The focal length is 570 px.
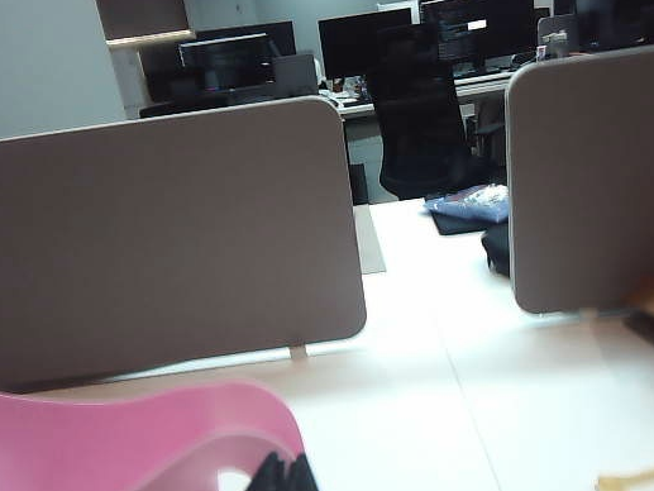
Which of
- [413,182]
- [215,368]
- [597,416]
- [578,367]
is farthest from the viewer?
[413,182]

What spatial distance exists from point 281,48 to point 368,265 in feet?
11.134

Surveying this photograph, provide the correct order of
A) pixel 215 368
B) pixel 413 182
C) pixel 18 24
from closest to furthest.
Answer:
1. pixel 215 368
2. pixel 18 24
3. pixel 413 182

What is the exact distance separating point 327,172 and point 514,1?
11.136ft

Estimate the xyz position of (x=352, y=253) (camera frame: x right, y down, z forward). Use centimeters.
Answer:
(3.4, 1.1, 76.0)

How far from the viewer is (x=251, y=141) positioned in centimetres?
70.0

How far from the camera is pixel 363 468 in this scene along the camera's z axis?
0.584m

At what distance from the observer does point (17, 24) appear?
2065 millimetres

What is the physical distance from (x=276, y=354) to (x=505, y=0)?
3.431 metres

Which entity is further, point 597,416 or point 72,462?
point 597,416

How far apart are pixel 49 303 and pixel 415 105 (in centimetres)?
224.4

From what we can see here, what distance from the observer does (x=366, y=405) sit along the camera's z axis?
686 mm

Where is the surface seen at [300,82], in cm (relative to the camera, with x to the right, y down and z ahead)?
(-18.6, -114.3, 407.7)

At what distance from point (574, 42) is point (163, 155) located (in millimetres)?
3645

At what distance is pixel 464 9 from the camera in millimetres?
3653

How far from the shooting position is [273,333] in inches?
31.36

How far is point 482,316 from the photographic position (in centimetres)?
85.6

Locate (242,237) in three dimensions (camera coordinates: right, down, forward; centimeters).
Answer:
(-10.9, -1.1, 74.5)

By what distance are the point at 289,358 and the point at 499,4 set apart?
11.241 feet

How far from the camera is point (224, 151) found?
2.311 feet

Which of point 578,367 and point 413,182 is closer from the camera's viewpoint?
point 578,367

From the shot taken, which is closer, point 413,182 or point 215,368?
point 215,368

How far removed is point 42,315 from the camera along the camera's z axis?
77.6cm
